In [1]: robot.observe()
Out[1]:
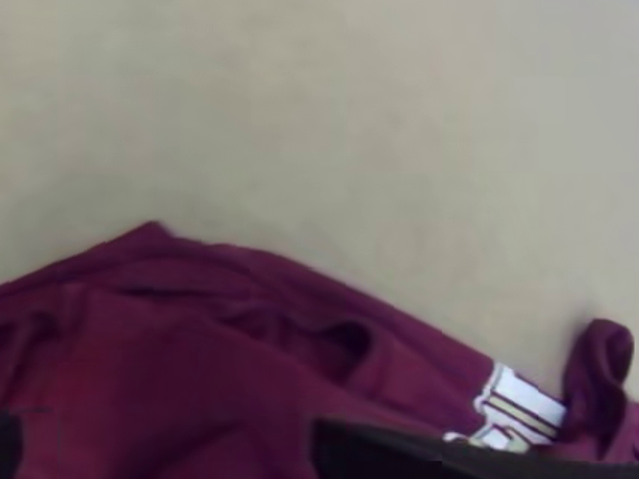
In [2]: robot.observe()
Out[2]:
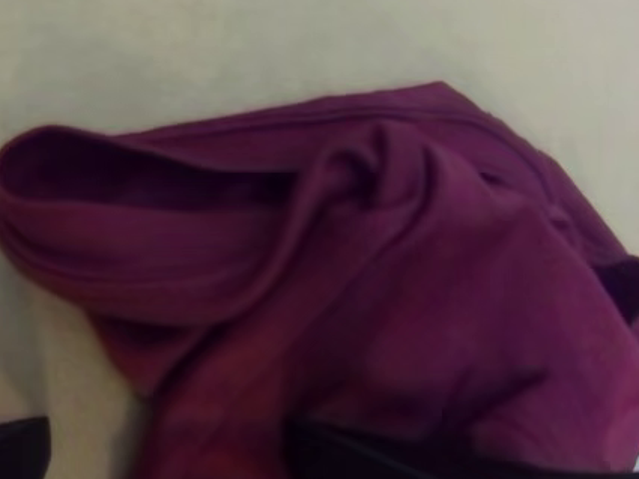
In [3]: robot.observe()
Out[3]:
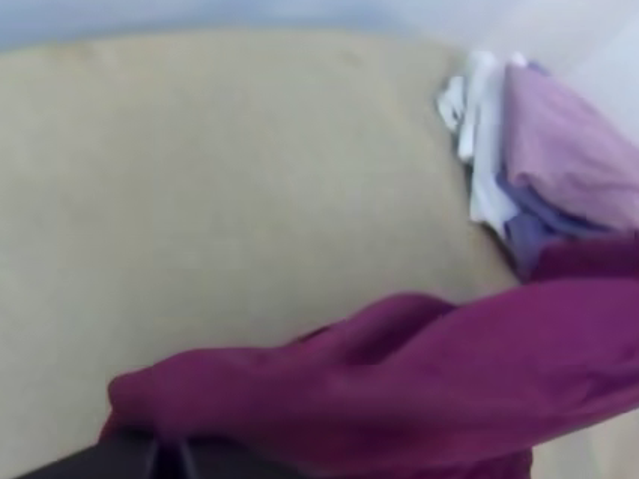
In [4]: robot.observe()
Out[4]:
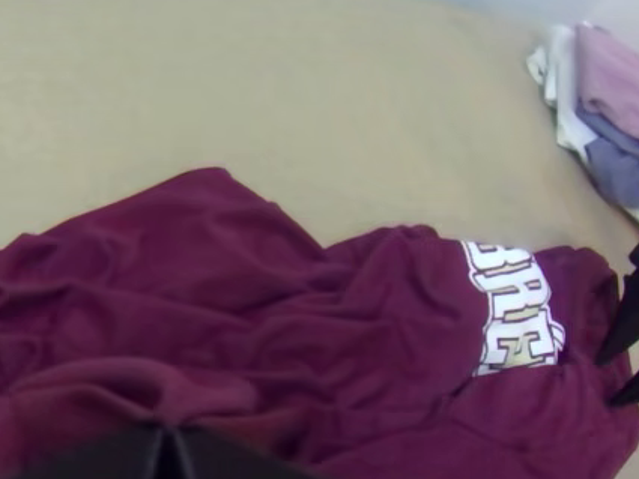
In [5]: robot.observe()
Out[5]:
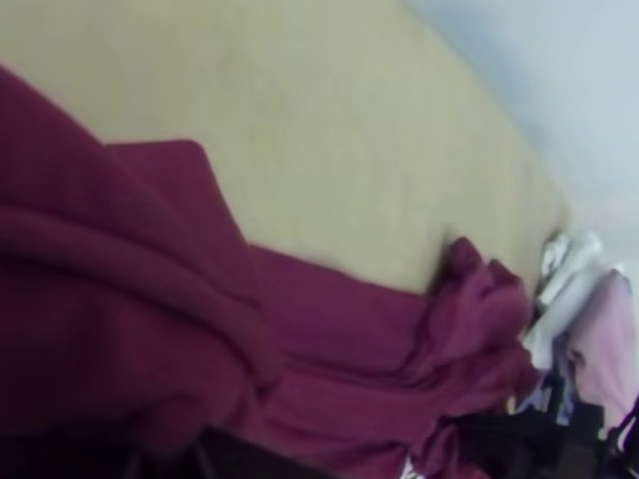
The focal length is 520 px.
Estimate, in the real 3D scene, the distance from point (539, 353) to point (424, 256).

Roughly 32 cm.

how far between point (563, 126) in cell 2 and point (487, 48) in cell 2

approx 4 cm

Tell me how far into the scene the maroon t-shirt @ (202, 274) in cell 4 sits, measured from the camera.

I'd say 28 cm.

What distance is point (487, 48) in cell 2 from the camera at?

16 cm, roughly.

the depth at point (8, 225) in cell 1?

Roughly 17 cm from the viewpoint.

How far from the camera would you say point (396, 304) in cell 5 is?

35 cm or so.

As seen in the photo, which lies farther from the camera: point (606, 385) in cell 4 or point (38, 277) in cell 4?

Probably point (606, 385) in cell 4.

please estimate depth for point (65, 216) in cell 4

It's roughly 30 cm from the lens.

